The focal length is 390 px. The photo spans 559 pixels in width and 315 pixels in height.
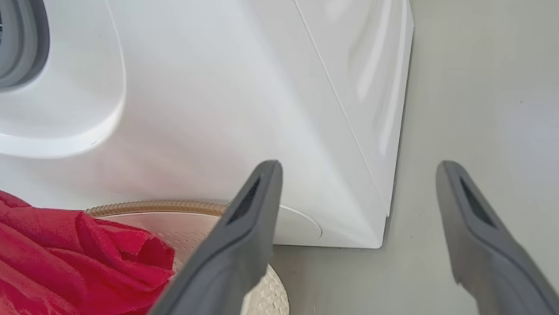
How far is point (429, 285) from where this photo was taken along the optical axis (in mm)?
414

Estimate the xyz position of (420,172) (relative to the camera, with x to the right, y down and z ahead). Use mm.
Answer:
(184, 21, 498)

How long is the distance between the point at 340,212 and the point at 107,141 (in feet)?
0.766

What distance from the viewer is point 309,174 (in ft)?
1.153

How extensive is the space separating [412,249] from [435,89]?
0.259 m

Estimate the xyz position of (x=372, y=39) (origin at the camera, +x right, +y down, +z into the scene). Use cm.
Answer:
(10.4, -13.3, 42.2)

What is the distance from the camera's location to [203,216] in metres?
0.458

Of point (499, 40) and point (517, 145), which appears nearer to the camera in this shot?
point (517, 145)

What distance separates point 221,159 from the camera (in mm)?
376

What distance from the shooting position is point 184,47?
10.33 inches

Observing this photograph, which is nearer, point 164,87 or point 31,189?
point 164,87

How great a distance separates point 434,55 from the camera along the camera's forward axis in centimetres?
61.3

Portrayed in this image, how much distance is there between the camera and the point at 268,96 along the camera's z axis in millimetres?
279

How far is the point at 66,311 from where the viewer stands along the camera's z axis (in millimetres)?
334

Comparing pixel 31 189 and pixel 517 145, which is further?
pixel 31 189

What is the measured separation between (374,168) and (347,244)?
0.098 metres

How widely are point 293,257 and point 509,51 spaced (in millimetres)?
444

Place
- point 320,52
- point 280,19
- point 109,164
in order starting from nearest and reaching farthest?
point 280,19
point 320,52
point 109,164

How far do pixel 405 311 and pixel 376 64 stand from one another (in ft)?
0.875

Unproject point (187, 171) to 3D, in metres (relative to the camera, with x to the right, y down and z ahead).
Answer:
(-0.089, 0.013, 0.413)

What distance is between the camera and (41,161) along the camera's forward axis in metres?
0.482

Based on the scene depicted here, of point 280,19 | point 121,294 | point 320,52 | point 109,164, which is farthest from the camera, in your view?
point 109,164

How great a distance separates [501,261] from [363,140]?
329 mm
